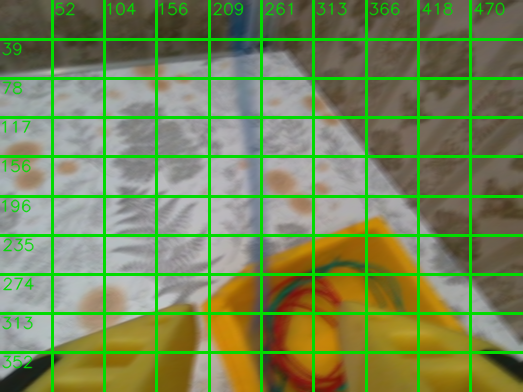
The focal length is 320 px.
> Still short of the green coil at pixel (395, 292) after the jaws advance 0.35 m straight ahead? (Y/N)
N
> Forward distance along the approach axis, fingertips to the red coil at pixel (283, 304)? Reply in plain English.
Roughly 0.158 m.
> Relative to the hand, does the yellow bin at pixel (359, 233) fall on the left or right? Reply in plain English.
Right.
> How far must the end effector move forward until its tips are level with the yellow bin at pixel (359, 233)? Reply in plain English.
It's 0.179 m.
